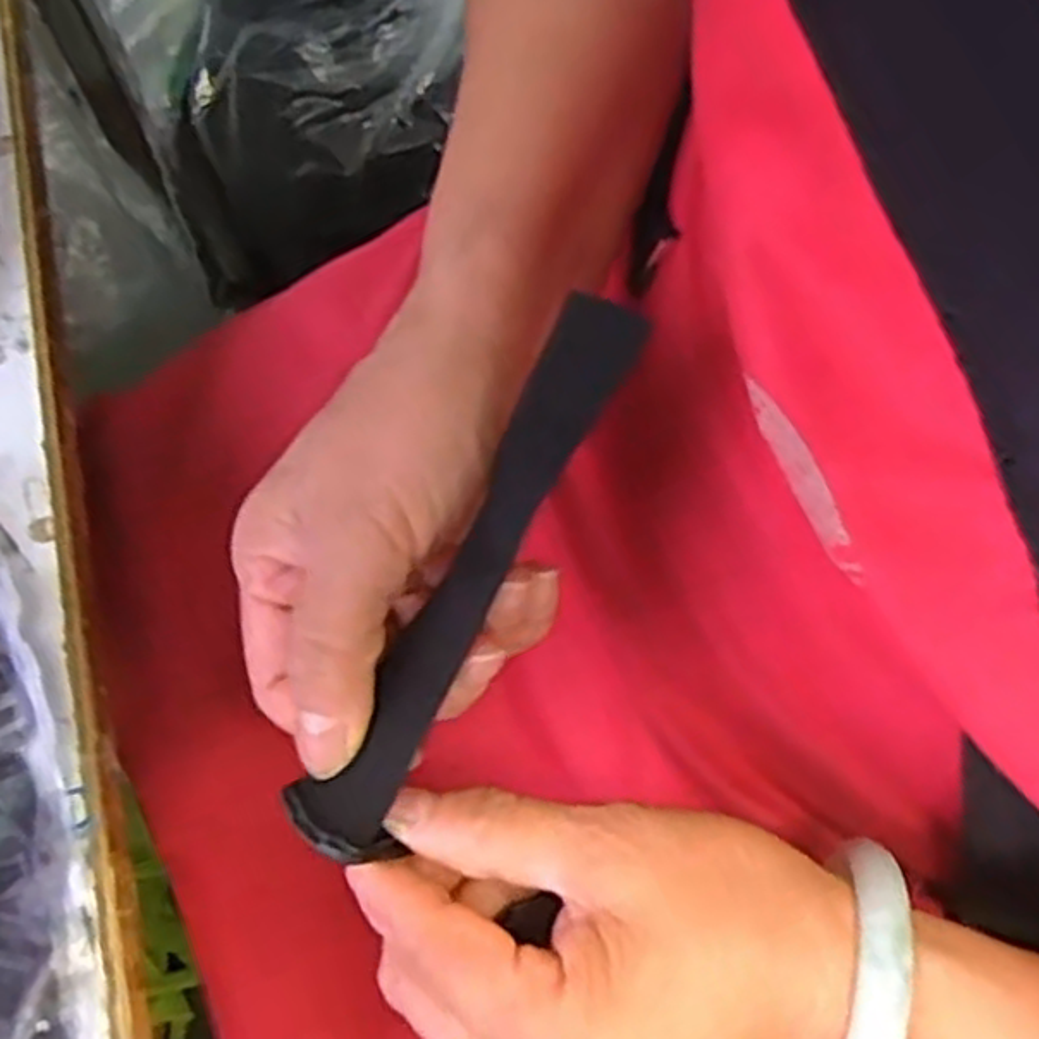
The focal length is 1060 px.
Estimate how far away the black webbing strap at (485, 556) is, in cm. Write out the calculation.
Edges: (597, 297), (327, 857)
Physical span ≈ 14.9 cm
Span in the image = √((597 − 327)² + (857 − 297)²) = 622 px
Distance from the camera = focal length × physical span ÷ span in the image = 1060 × 14.9 ÷ 622 = 25.4 cm
